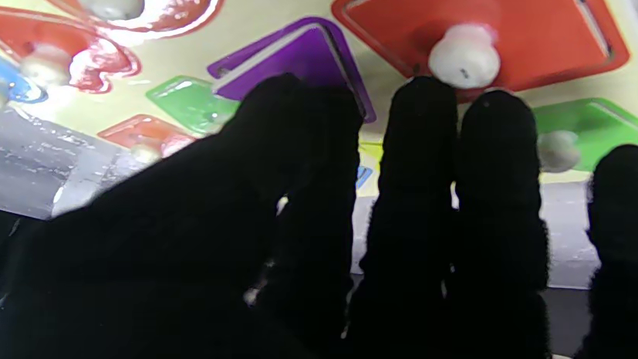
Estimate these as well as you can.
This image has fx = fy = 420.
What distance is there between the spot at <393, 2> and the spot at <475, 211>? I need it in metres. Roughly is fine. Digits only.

0.05

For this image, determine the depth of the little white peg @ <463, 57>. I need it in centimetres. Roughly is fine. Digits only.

8

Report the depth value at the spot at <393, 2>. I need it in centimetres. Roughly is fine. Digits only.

8

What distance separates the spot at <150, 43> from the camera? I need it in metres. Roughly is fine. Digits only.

0.12

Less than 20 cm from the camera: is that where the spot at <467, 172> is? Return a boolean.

true

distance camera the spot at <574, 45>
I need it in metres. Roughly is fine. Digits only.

0.08

